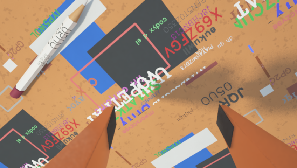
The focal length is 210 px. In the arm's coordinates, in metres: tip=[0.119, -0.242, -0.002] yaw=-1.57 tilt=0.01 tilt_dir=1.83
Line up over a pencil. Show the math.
Pencil: pixel (47, 52)
Going straight down, the gripper lands at: (163, 91)
Offset right in the image ≈ -0.095 m
Offset up in the image ≈ 0.041 m
Image right, in the arm's axes = (cos(yaw), sin(yaw)) = (cos(-1.57), sin(-1.57)) = (0.001, -1.000)
Image up, in the arm's axes = (-sin(yaw), cos(yaw)) = (1.000, 0.001)
Move = offset right * image right + offset up * image up = -0.095 * (0.001, -1.000) + 0.041 * (1.000, 0.001) = (0.041, 0.095) m
New position = tip + move = (0.119, -0.242) + (0.041, 0.095) = (0.160, -0.147) m
Length of the move = sqrt(0.041^2 + 0.095^2) = 0.103 m
Lined up before the move (within 0.02 m)? 0.103 >= 0.02, so no
